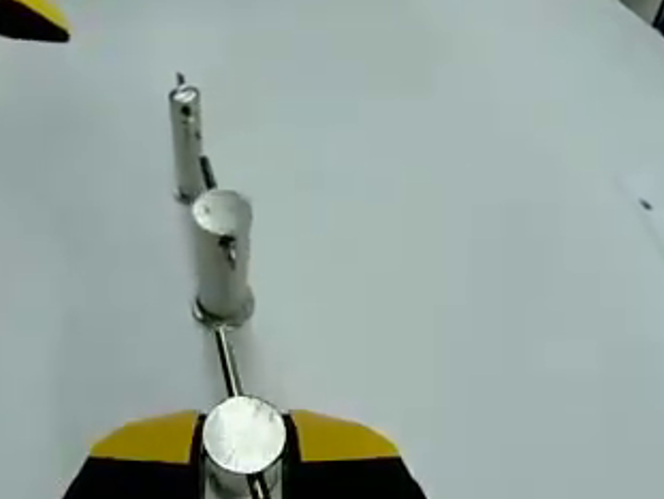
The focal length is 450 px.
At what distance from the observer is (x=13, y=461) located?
13.0cm

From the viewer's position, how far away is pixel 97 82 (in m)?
0.269

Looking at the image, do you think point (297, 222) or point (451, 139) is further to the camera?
point (451, 139)

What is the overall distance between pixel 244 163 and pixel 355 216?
68mm

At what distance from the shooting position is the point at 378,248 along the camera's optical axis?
225mm

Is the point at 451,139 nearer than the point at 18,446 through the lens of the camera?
No

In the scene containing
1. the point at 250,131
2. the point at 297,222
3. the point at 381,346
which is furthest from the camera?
the point at 250,131

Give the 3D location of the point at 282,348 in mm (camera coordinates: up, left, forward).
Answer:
(-41, 19, 185)

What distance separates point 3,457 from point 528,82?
1.483 feet

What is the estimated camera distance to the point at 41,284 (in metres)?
0.176

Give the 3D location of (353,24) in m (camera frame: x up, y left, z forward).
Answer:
(0.198, -0.027, 0.369)

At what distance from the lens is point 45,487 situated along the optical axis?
0.128 m

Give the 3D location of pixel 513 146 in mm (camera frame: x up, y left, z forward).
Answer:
(69, -133, 299)

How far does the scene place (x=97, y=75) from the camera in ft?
0.897

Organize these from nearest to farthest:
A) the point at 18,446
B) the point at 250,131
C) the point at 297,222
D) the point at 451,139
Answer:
the point at 18,446, the point at 297,222, the point at 250,131, the point at 451,139

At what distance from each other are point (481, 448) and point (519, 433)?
0.85 inches

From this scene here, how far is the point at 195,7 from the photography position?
13.84 inches

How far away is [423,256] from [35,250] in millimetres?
194

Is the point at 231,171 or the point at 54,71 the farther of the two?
the point at 54,71

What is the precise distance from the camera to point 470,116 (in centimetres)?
31.0

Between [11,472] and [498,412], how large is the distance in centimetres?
20.3

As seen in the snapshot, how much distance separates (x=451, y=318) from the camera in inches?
8.23

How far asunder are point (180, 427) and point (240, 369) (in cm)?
7.7
